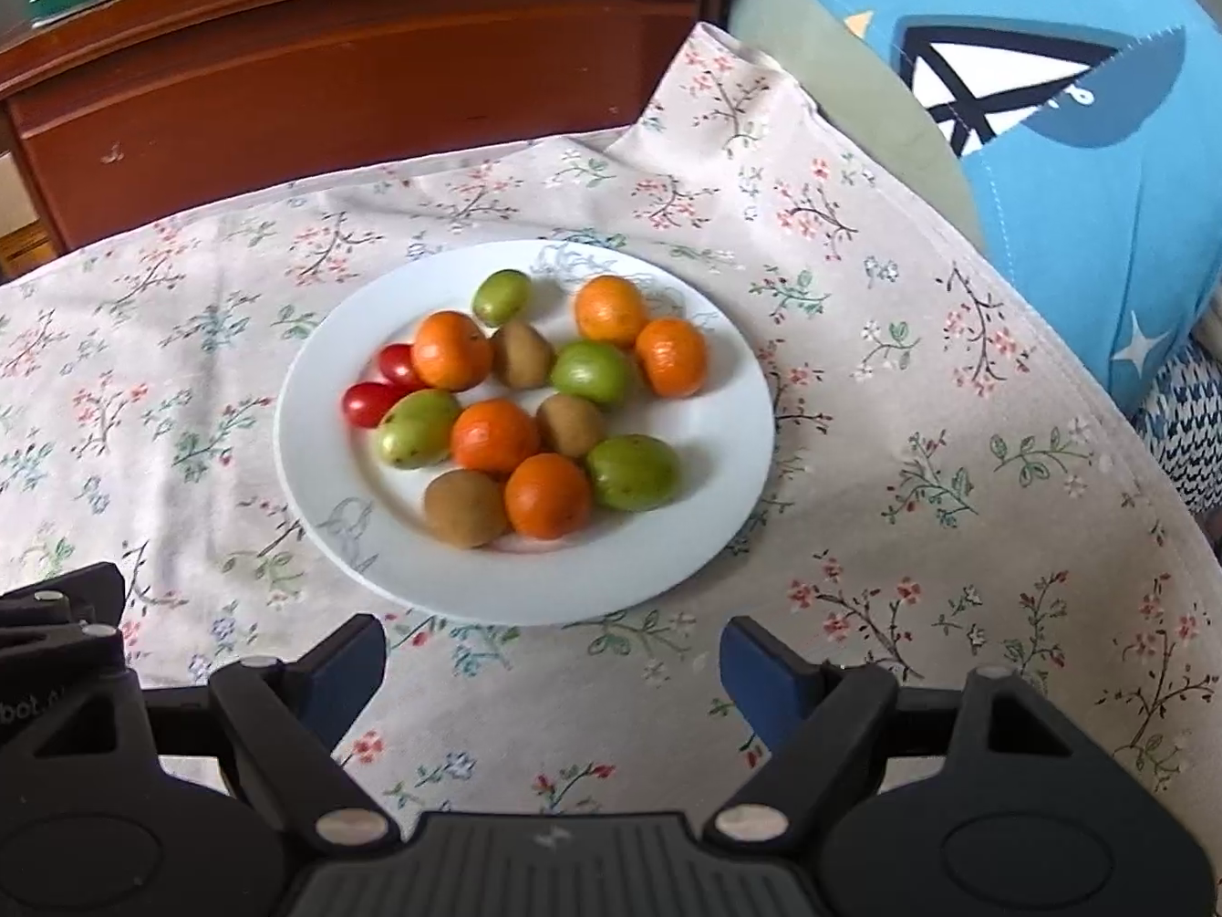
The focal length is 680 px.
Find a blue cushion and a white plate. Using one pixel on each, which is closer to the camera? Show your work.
Blue cushion: pixel (1061, 82), depth ≈ 15.6 cm
White plate: pixel (688, 529), depth ≈ 24.1 cm
Compare the depths: 15.6 < 24.1
Closer to the camera: blue cushion
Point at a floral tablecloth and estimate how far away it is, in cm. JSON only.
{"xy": [925, 421], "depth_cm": 26.0}
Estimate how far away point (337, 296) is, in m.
0.334
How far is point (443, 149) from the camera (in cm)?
39.1
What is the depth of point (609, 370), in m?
0.262
